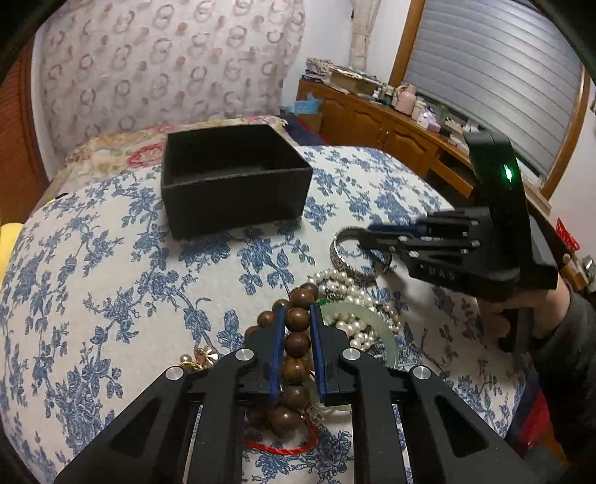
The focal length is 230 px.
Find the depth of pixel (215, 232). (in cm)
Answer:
It's 19.6 centimetres away.
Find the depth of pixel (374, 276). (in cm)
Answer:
It's 19.7 centimetres away.
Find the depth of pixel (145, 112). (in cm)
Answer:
It's 129.9 centimetres away.
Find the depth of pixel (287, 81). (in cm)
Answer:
It's 173.2 centimetres away.
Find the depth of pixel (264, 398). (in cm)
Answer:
It's 6.1 centimetres away.
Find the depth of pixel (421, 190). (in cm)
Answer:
It's 34.6 centimetres away.
